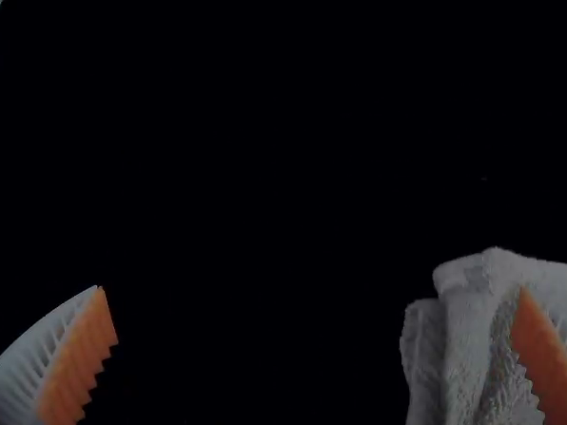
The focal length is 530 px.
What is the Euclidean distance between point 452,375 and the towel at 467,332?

The distance is about 17 mm.

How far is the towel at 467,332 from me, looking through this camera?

Approximately 175 mm.

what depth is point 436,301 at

The camera is 191 mm from point 436,301.

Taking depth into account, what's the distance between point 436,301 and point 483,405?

Looks like 46 mm.

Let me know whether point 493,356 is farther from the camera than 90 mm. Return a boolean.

True

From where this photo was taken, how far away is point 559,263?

Approximately 197 mm.

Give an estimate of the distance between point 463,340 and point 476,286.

They're about 22 mm apart.

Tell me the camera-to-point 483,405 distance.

164 mm.

